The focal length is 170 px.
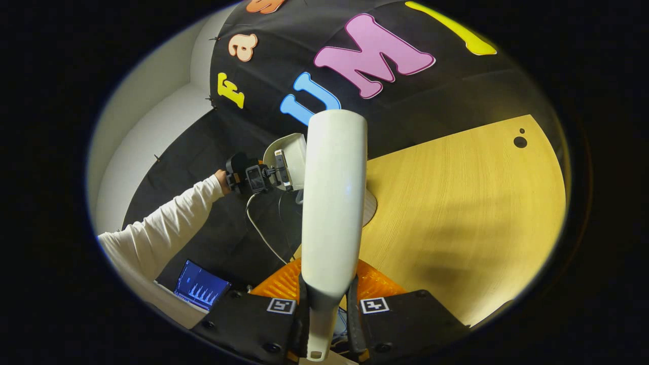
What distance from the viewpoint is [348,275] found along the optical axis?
8.9cm

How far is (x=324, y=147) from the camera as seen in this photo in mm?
89

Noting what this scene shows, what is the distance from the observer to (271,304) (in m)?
0.056

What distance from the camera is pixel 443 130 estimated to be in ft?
2.091

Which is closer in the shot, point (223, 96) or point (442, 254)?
point (442, 254)

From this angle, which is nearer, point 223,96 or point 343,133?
point 343,133

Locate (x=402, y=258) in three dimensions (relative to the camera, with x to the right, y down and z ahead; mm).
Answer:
(263, 280, 458)

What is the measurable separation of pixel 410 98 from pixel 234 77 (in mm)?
1510

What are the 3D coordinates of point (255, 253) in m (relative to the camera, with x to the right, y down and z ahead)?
(-0.643, 0.704, 1.282)

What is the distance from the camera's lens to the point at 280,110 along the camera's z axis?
118.8 cm

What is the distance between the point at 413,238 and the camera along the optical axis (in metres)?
0.481

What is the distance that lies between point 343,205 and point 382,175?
0.865m

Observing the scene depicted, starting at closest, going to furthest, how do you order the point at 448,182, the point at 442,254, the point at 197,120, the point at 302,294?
the point at 302,294 → the point at 442,254 → the point at 448,182 → the point at 197,120

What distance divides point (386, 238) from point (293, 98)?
1.165m

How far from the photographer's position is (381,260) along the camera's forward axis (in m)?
0.518

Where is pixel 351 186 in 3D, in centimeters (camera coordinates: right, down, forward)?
(1.4, 0.0, 8.8)

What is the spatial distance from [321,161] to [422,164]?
767mm

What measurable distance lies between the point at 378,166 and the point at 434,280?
0.817 metres

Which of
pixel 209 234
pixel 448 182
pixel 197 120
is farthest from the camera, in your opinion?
pixel 197 120

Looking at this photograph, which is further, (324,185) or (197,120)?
(197,120)

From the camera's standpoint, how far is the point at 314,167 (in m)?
0.091

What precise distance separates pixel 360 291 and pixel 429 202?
584 mm

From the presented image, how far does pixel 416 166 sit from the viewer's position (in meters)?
0.708
